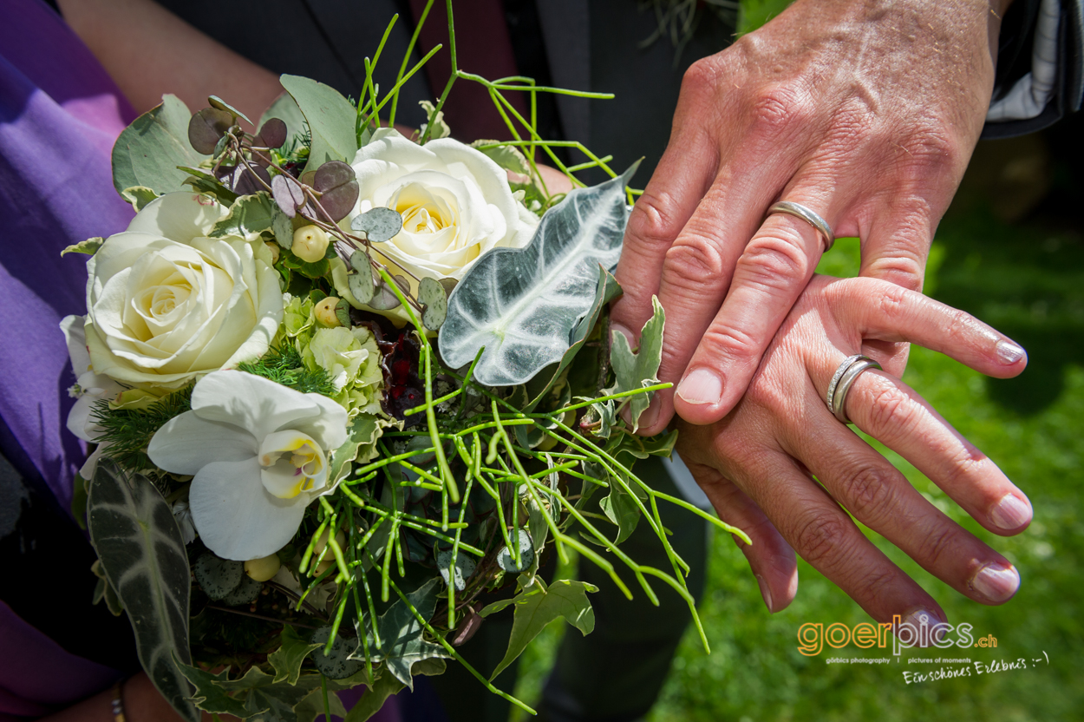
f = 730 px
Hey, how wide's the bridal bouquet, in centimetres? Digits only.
22.7
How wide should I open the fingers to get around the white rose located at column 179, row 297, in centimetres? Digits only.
6.2
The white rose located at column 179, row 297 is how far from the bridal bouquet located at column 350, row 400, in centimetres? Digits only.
6.1
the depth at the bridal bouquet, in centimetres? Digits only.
23.1
